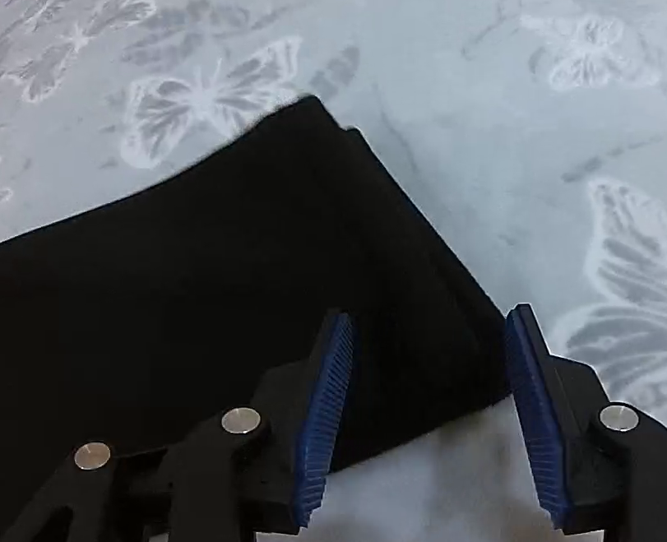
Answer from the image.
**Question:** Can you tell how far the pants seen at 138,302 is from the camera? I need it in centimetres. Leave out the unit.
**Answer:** 17.2

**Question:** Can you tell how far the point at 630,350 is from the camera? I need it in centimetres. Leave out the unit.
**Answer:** 13.1

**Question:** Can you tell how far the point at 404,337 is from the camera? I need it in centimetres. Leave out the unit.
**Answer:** 14.0

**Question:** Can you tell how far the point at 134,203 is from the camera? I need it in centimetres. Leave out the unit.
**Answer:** 20.6

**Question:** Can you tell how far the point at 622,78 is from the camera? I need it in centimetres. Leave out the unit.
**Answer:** 18.8

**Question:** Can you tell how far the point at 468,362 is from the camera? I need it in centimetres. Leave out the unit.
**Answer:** 13.2

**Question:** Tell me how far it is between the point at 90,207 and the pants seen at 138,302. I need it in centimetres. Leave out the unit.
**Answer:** 8.8

